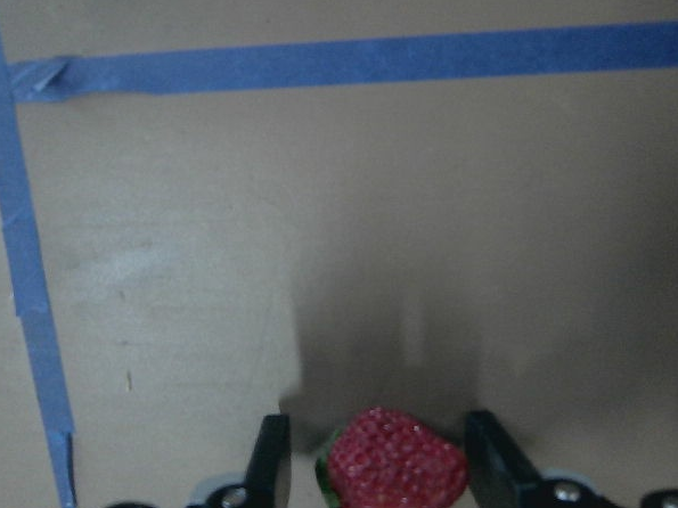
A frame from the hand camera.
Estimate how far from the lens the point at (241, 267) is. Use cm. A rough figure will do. Maybe 14cm.
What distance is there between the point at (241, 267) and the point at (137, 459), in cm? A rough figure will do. ~7cm
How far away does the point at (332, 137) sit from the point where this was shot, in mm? That's 130mm.
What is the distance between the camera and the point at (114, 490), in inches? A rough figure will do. Depth: 7in.
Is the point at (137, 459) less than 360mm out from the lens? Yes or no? Yes.
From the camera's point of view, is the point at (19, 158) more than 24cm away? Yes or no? No.
